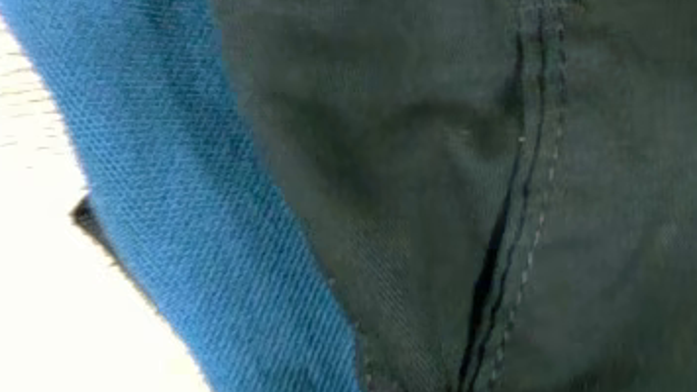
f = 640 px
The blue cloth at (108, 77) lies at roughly 10 centimetres from the camera.
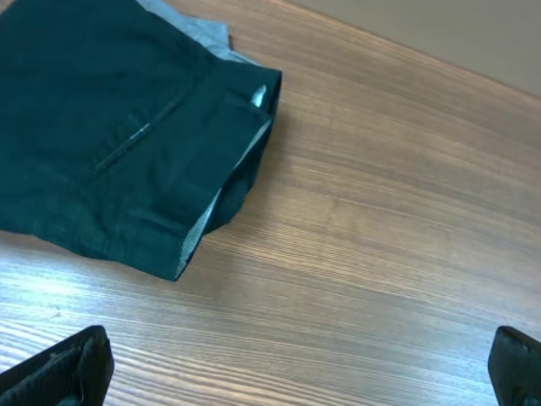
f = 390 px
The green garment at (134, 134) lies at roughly 39 centimetres from the camera.
